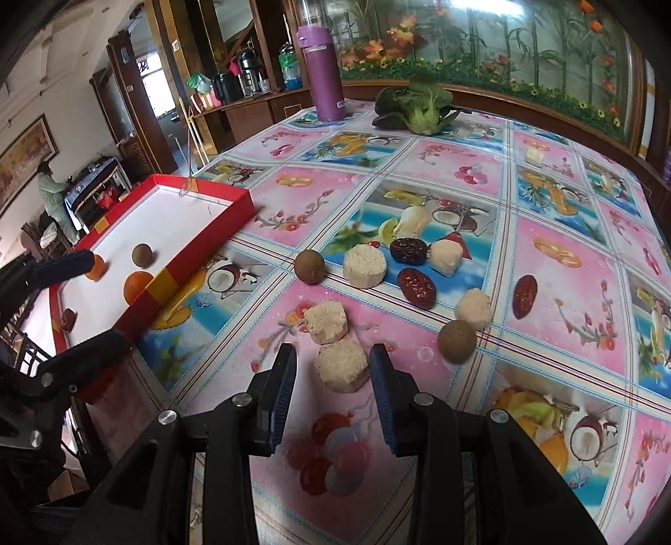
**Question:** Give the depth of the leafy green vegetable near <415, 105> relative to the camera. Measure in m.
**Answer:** 0.298 metres.

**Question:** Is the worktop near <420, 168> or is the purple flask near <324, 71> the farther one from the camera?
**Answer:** The purple flask.

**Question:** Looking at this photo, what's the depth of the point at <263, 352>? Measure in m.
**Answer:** 0.150 metres.

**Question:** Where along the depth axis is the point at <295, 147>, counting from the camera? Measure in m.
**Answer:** 0.371 metres.

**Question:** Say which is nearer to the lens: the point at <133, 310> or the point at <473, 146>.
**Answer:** The point at <133, 310>.

